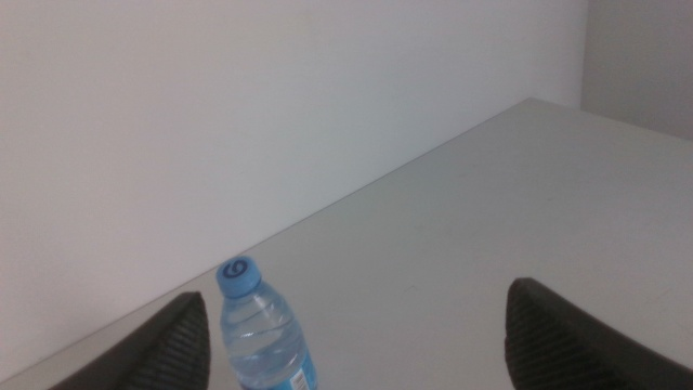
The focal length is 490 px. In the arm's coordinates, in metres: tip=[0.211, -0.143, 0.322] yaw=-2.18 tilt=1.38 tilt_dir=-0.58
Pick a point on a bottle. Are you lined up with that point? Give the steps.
Bottle: at (271, 361)
Going straight down, the gripper lands: below the picture
Error right in the picture ≈ -0.102 m
Error up in the picture ≈ 0.187 m
Picture right, in the arm's axes = (cos(yaw), sin(yaw)) = (cos(-2.18), sin(-2.18)) = (-0.572, -0.820)
Picture up, in the arm's axes = (-sin(yaw), cos(yaw)) = (0.820, -0.572)
Move = error right × picture right + error up × picture up = -0.102 × (-0.572, -0.820) + 0.187 × (0.820, -0.572) = (0.212, -0.023) m
Goal = tip + move = (0.211, -0.143) + (0.212, -0.023) = (0.423, -0.166) m
Distance to move = √(0.212² + (-0.023)²) = 0.213 m
Lined up (within 0.02 m)? 0.213 ≥ 0.02, so no
